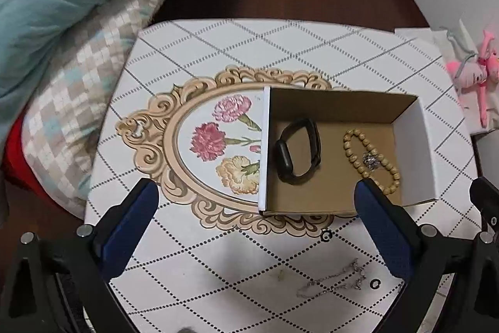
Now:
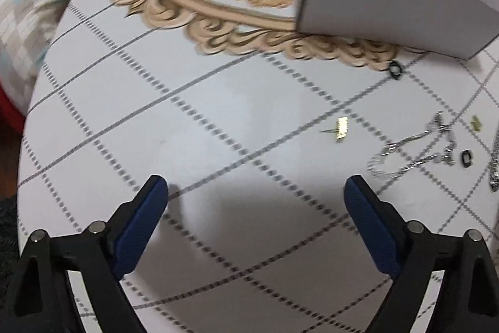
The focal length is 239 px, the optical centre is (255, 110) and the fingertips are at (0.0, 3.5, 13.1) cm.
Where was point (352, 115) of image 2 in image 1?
[289, 266]
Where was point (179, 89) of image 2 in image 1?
[190, 247]
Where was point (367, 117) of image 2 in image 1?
[299, 267]
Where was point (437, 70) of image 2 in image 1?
[363, 227]
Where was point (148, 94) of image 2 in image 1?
[172, 247]
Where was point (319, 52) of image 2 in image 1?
[274, 228]
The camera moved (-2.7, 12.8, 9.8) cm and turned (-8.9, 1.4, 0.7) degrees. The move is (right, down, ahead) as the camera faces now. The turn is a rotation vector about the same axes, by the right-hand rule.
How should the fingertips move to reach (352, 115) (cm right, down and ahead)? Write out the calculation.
Match in image 1: (289, 266)
Lens distortion: too large to triangulate
Depth by eye ~ 13.8 cm
Right of the camera ~ 5.9 cm
Down from the camera ~ 0.3 cm
From the fingertips = (right, down, depth) - fingertips = (5.9, 0.3, 13.8) - (0.0, 3.5, 13.1) = (5.9, -3.2, 0.7) cm
Would the fingertips close on that exact spot? no
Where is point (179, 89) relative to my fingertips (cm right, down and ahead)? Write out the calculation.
Match in image 1: (190, 247)
Lens distortion: too large to triangulate
Depth by eye ~ 14.3 cm
Right of the camera ~ -4.7 cm
Down from the camera ~ -1.3 cm
From the fingertips = (right, down, depth) - fingertips = (-4.7, -1.3, 14.3) - (0.0, 3.5, 13.1) = (-4.7, -4.8, 1.2) cm
Would the fingertips close on that exact spot? no
